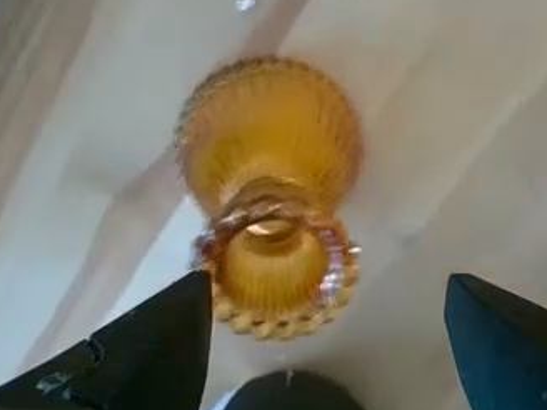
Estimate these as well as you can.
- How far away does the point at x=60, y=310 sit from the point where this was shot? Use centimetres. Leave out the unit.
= 23.6
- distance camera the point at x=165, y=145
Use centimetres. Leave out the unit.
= 20.6
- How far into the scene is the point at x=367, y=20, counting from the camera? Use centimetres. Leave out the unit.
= 18.9
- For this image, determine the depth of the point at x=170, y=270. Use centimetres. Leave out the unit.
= 22.8
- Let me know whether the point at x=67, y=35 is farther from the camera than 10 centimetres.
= yes
